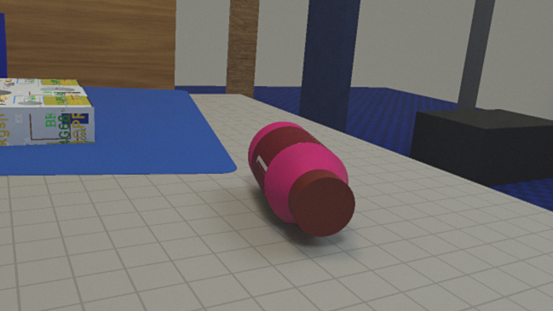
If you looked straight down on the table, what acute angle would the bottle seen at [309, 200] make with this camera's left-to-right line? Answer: 78°
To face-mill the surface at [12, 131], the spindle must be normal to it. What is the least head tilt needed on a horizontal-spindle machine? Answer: 0°
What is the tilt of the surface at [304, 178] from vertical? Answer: 53°
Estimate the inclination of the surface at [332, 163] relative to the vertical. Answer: 51°
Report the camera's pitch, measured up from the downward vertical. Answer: 75°
